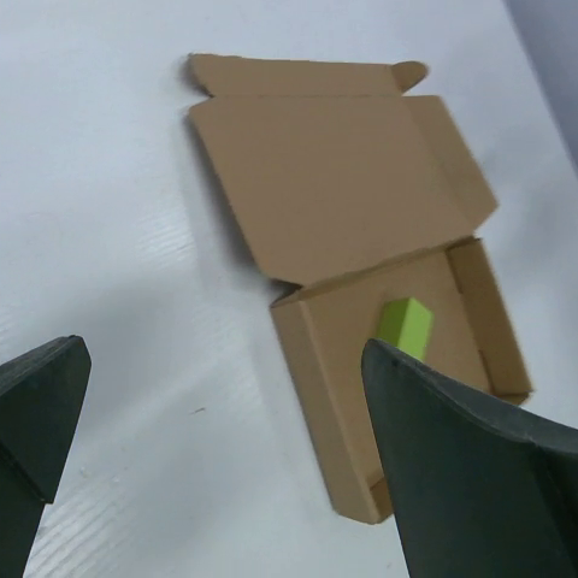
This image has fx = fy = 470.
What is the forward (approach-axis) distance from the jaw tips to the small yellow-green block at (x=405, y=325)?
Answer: 10.0 cm along the approach axis.
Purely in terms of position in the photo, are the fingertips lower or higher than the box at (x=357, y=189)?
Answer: In the photo, the fingertips appear lower than the box at (x=357, y=189).
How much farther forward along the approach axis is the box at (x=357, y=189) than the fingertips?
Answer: Approximately 17.4 cm.
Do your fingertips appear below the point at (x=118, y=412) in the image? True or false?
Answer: False.
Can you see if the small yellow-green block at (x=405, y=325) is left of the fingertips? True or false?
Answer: False
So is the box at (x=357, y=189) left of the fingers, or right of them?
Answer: I'm going with right.
